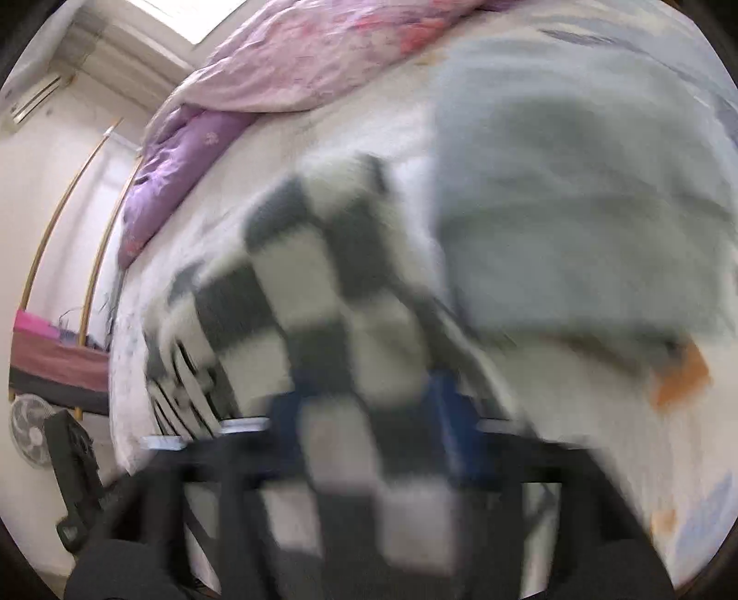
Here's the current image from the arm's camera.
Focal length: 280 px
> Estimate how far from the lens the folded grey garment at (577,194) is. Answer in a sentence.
It's roughly 98 mm from the lens.
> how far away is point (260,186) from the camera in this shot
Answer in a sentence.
Point (260,186) sits about 391 mm away.
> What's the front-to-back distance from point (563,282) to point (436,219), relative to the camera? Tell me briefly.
Something like 44 mm.
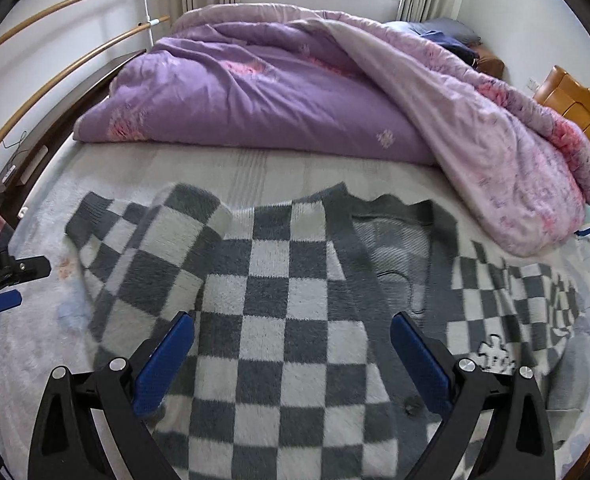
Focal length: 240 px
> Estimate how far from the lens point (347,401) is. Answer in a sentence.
It's roughly 220 mm from the lens.
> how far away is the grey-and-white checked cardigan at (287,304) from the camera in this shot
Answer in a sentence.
The grey-and-white checked cardigan at (287,304) sits about 274 mm away.
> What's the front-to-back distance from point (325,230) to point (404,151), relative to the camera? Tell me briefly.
Something like 81 mm.
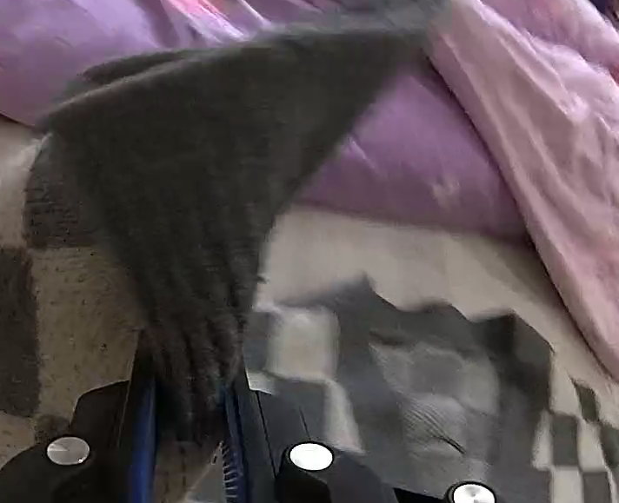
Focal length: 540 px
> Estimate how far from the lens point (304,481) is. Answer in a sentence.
It's roughly 76 mm from the lens.
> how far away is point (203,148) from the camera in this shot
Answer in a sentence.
Point (203,148) sits about 96 mm away.
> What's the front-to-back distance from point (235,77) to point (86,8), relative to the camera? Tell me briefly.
Something like 352 mm.
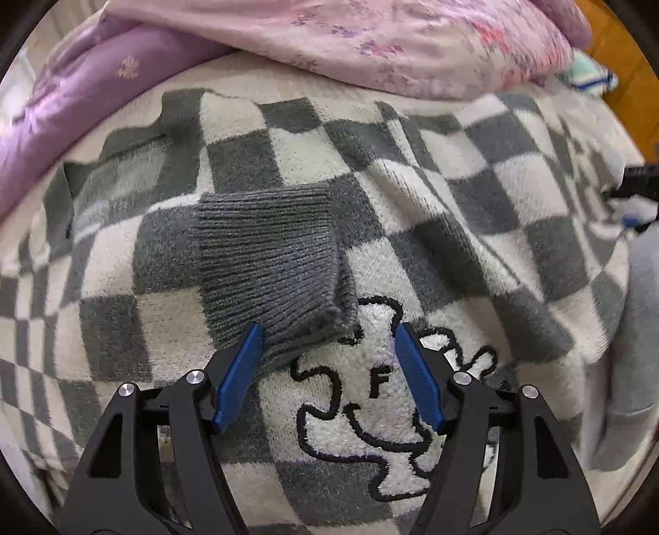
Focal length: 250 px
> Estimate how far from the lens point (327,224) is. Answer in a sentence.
It's roughly 143 mm from the lens.
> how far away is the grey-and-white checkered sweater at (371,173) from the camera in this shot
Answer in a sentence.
The grey-and-white checkered sweater at (371,173) sits about 157 mm away.
